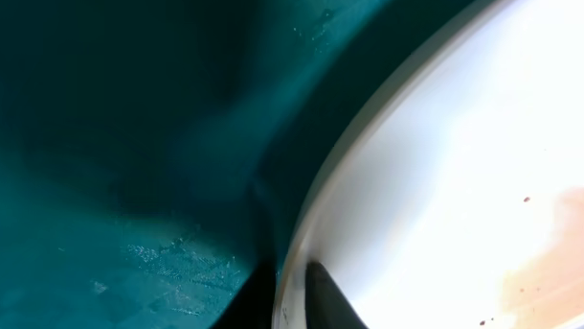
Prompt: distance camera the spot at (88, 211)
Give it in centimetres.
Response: It's roughly 7.7 cm from the lens.

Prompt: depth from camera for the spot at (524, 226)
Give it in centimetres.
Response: About 11.4 cm.

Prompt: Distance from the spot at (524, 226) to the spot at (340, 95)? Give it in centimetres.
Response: Approximately 9.2 cm.

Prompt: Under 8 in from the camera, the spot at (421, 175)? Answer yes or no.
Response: yes

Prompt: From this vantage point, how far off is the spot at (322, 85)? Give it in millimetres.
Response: Roughly 72 mm.

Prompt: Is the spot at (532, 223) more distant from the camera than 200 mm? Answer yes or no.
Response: no

